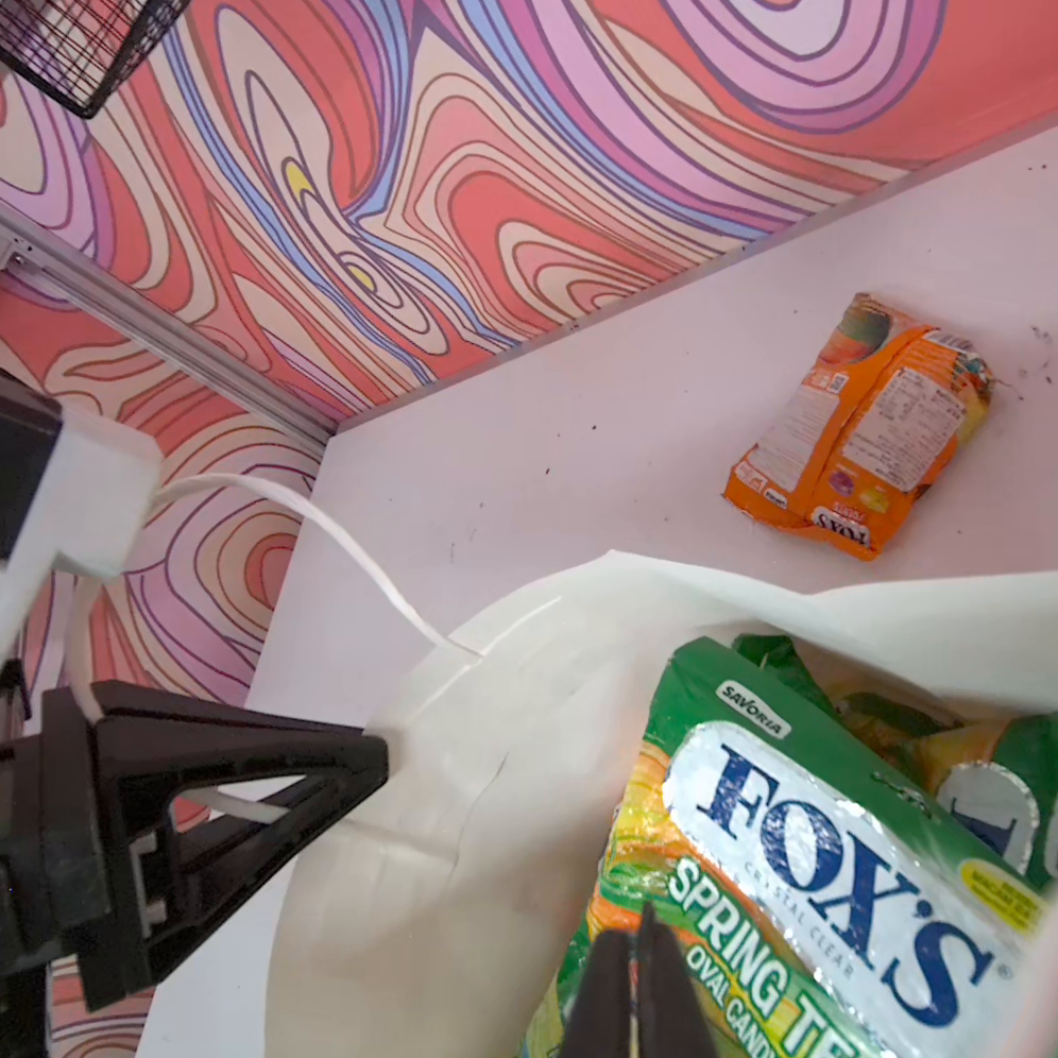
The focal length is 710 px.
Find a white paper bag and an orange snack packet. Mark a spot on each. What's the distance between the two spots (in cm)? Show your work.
White paper bag: pixel (440, 893), depth ≈ 25.6 cm
Orange snack packet: pixel (886, 407), depth ≈ 42.0 cm
Offset in the image plane ≈ 29.5 cm
Depth offset = 42.0 - 25.6 = 16.4 cm
Straight-line distance = √(offset in the image plane² + depth offset²) = √(29.5² + 16.4²) = 33.8 cm
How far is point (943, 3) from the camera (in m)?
0.458
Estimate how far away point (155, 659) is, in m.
0.801
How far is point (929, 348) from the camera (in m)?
0.419
